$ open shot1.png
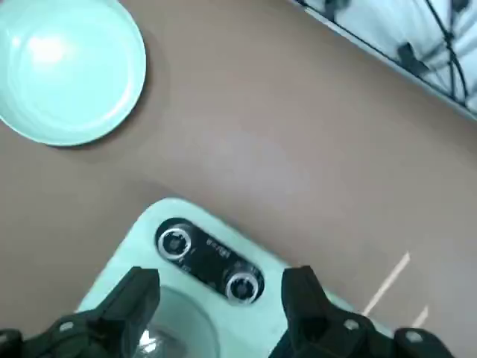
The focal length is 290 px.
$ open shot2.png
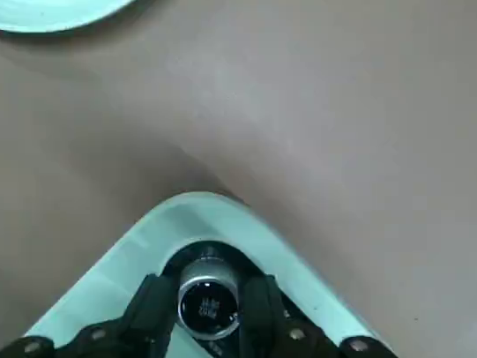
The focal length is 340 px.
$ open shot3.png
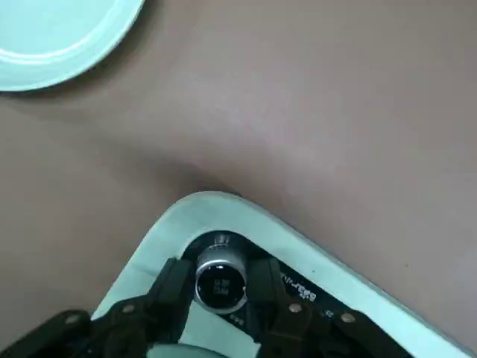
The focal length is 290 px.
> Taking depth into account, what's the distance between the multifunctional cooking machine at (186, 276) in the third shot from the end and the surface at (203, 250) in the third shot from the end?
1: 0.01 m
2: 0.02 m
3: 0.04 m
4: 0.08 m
3
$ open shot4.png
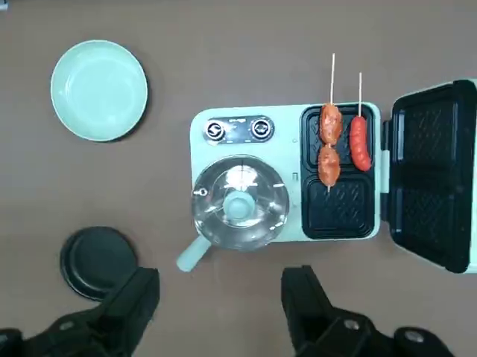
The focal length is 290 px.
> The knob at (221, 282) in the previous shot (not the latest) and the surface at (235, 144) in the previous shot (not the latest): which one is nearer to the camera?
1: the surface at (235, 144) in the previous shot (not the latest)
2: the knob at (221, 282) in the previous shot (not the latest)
2
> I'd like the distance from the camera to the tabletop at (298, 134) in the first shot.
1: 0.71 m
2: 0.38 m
2
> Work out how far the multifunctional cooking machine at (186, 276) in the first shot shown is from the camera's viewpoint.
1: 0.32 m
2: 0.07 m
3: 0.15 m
1
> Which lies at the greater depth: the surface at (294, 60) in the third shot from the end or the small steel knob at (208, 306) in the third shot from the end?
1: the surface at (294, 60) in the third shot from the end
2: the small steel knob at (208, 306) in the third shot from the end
1
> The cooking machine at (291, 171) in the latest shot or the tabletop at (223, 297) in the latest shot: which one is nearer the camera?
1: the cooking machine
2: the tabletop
1
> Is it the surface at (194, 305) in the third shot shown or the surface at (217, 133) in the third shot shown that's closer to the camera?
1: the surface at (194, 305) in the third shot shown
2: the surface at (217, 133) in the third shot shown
1
